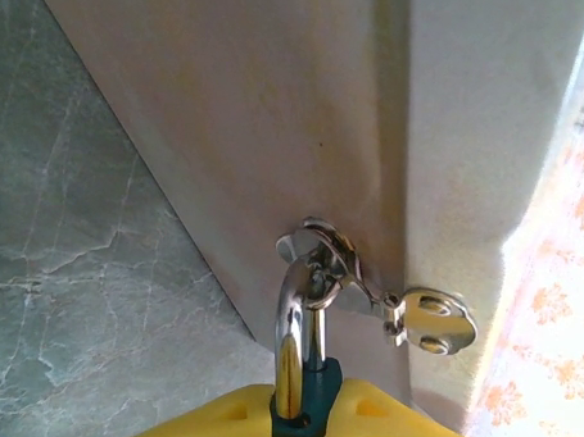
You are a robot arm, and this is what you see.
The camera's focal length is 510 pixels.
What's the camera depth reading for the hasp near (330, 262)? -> Approx. 7.9 cm
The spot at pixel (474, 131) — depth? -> Approx. 5.0 cm
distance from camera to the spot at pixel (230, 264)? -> Approx. 13.5 cm
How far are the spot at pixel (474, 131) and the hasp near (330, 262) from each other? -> Approx. 3.5 cm
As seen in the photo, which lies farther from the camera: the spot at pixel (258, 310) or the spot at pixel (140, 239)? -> The spot at pixel (258, 310)
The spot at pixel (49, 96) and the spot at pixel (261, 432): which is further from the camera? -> The spot at pixel (49, 96)
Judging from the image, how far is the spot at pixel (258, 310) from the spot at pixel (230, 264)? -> Approx. 2.8 cm
